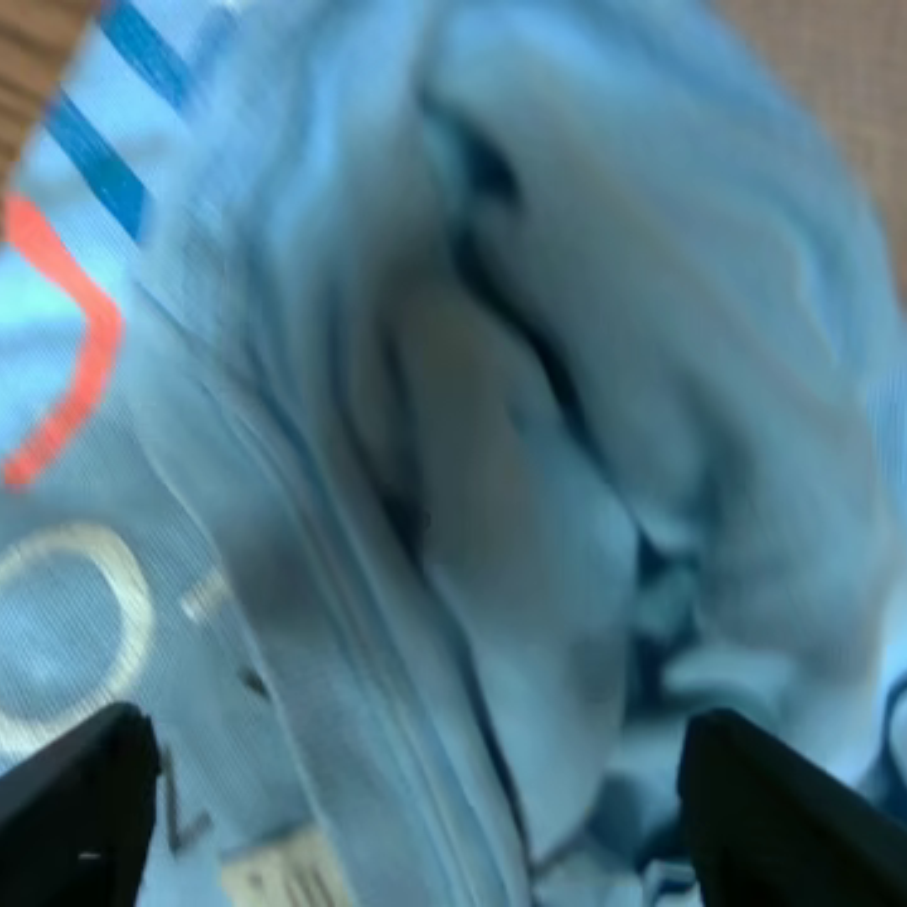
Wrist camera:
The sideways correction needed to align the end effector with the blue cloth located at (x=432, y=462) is 0.2 cm right.
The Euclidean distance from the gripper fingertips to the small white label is 3.4 cm.
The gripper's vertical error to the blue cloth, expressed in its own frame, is 2.1 cm up.
